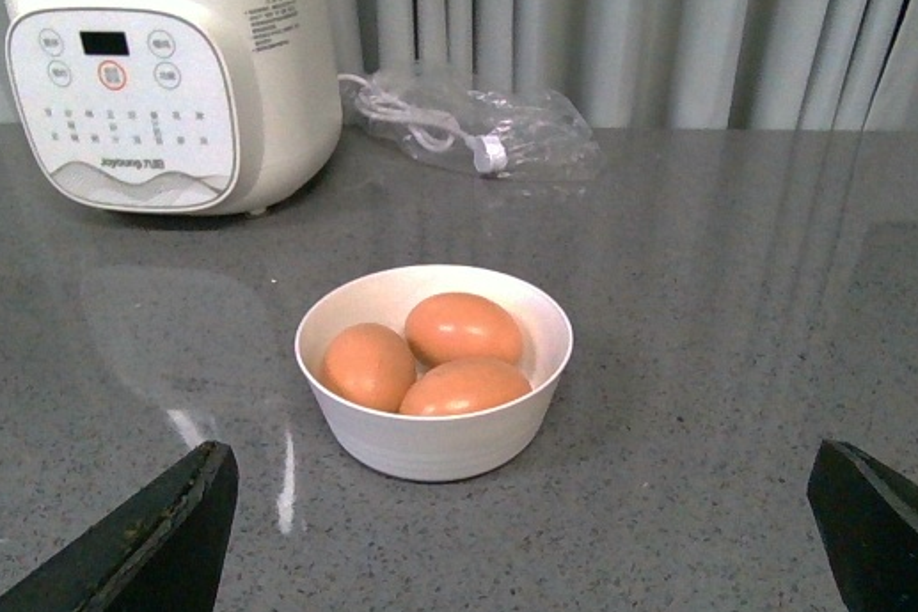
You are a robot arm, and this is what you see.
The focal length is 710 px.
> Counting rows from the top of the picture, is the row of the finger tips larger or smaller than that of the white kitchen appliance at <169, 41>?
larger
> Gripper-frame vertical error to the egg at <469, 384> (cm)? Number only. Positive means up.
-10
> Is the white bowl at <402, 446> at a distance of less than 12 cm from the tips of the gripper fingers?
no
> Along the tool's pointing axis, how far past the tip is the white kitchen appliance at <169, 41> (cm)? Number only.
37
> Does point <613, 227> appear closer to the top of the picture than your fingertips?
yes
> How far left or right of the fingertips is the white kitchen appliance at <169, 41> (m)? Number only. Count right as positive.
-0.18
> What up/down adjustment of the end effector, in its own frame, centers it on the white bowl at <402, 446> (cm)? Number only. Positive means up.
-11
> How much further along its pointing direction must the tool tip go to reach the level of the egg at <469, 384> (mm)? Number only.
150
